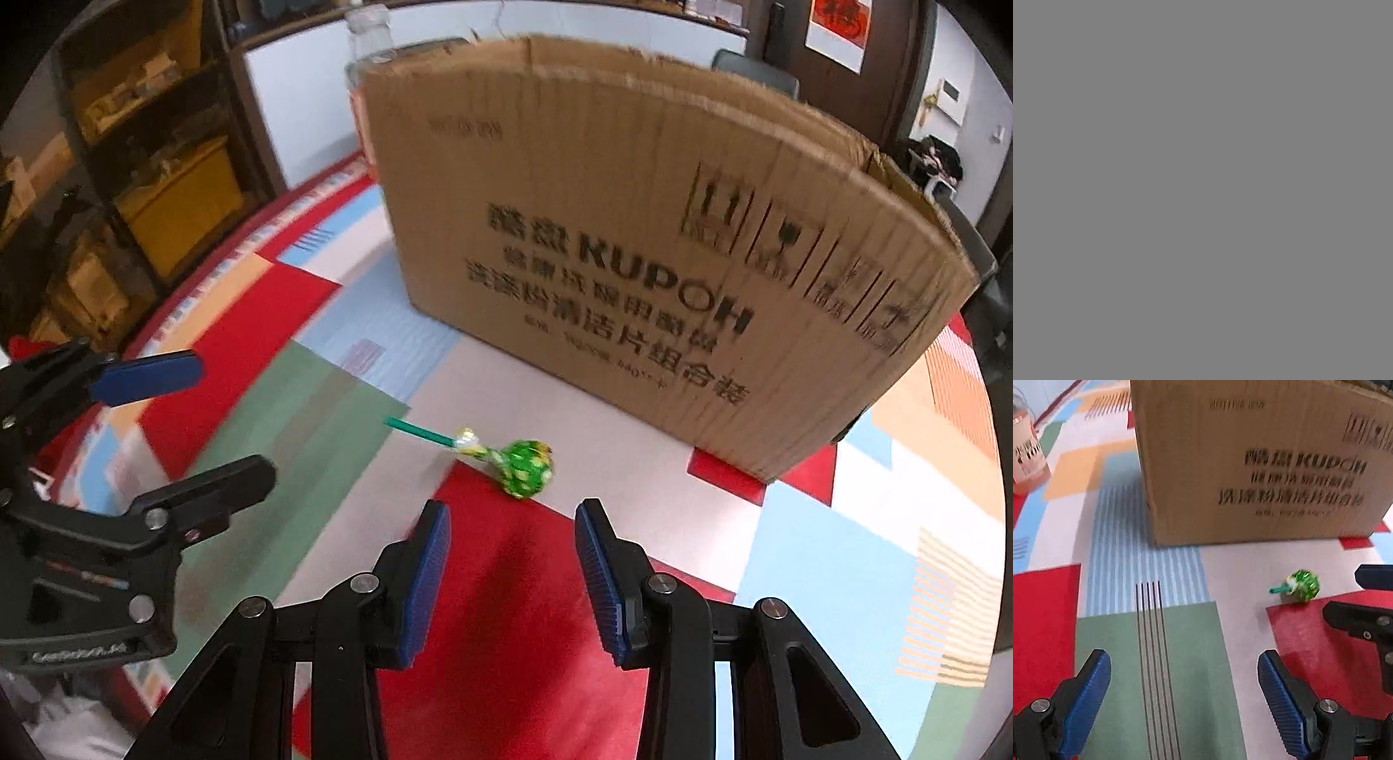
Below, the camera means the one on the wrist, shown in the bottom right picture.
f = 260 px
Is distance camera to the open cardboard box at x=1268, y=453 smaller than 0.39 metres?
Answer: Yes
Measure how far the open cardboard box at x=1268, y=453 and the point at x=1113, y=453 are from each other.
Answer: 0.264 metres
Compute the norm of the vector from the point at x=1392, y=715 to the point at x=1212, y=554.
Answer: 0.185 metres
How far is the point at x=1146, y=403 from where the picture was taken?
Answer: 0.123 metres
Is the point at x=1212, y=554 more in the foreground than the point at x=1113, y=453?
Answer: Yes
